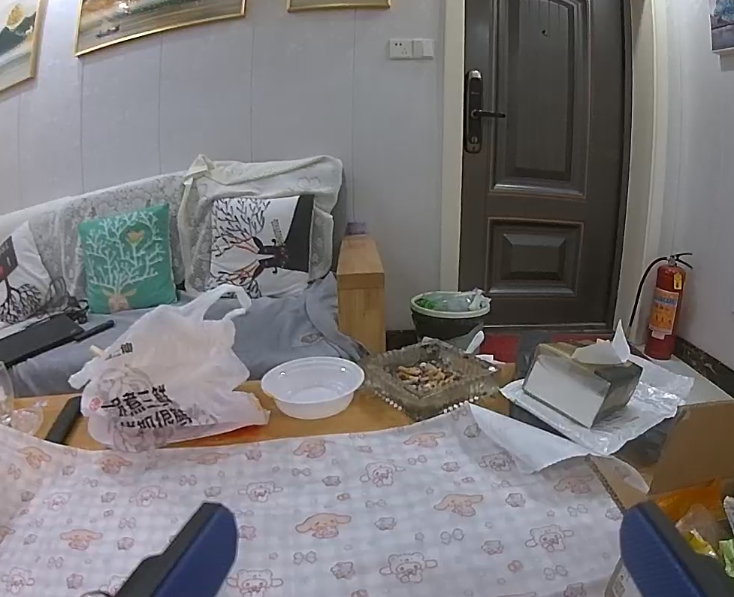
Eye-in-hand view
Is it the tissue box at (582, 383) or the spot at (81, 565) that's closer to the camera?
the spot at (81, 565)
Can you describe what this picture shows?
It shows a living room with a cluttered table covered partly by a cartoon-patterned cloth, a sofa with cushions behind it, and a dark door in the background.
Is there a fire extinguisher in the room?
Yes, a red one stands on the right side near the wall.
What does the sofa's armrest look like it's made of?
The armrest appears to be made of wood.
Which is the closer of the two, the white bowl at (312, 386) or the patterned tablecloth at (357, 540)?
the patterned tablecloth
